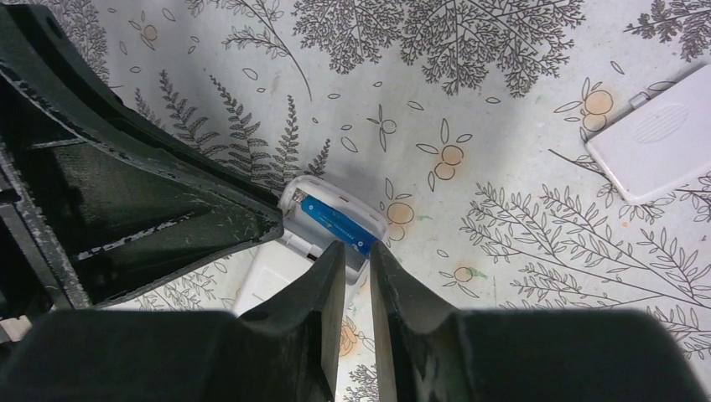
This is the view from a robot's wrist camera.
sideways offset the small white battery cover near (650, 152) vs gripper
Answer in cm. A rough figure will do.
right: 12
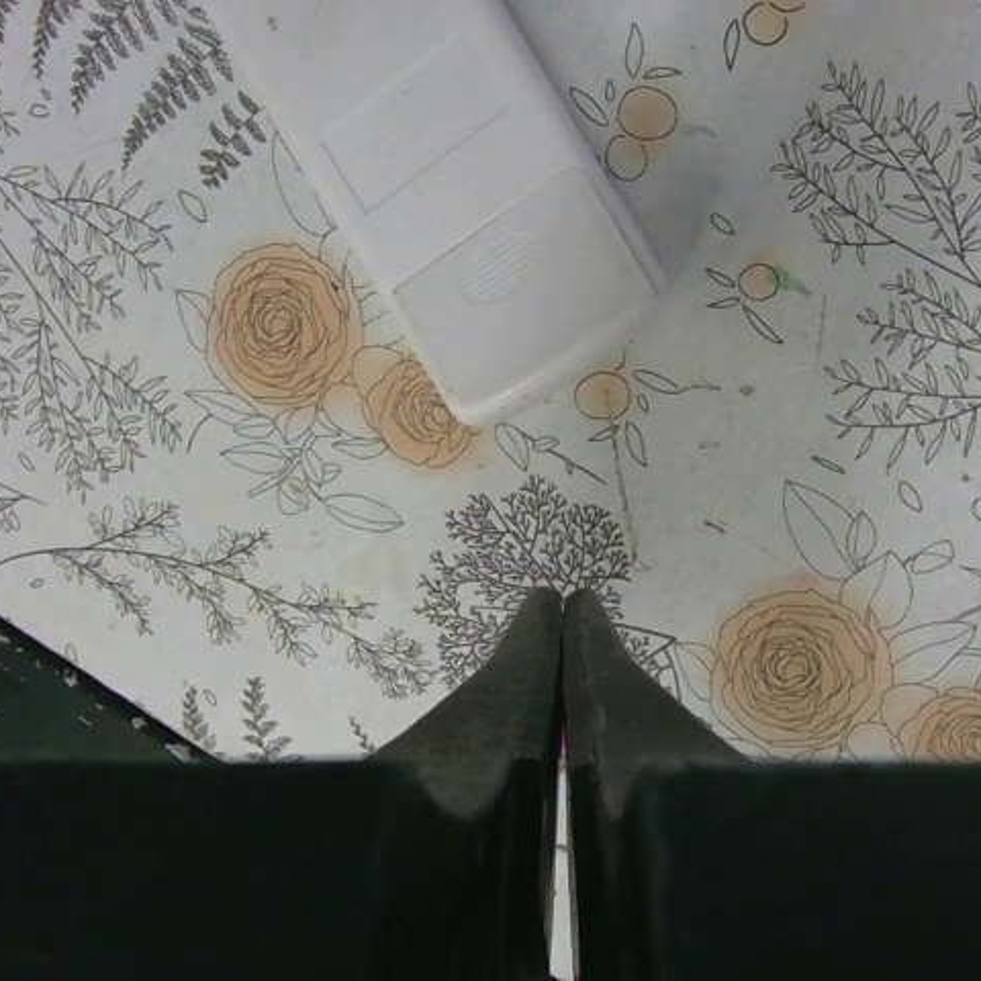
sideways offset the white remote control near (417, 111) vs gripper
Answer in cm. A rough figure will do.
left: 3
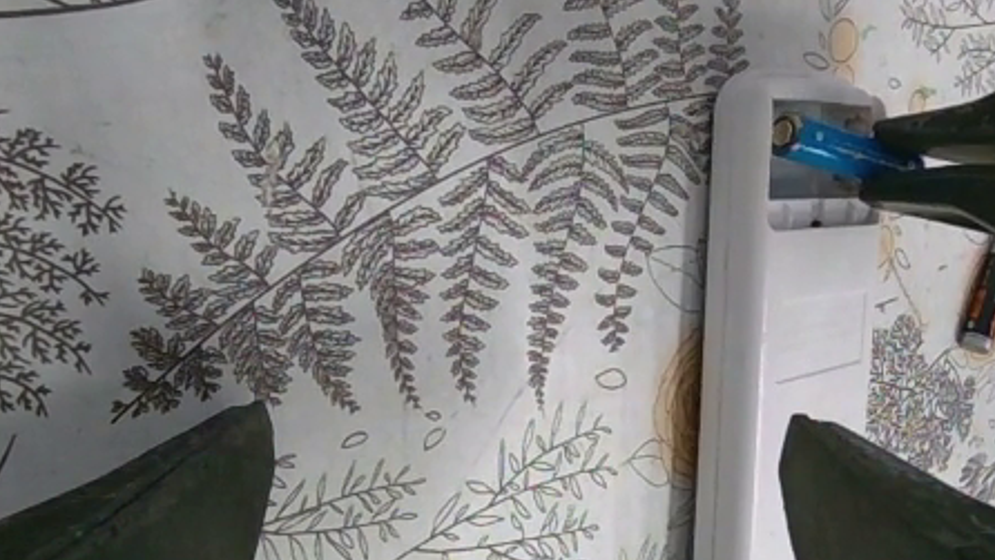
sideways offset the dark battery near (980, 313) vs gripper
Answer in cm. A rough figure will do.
right: 14
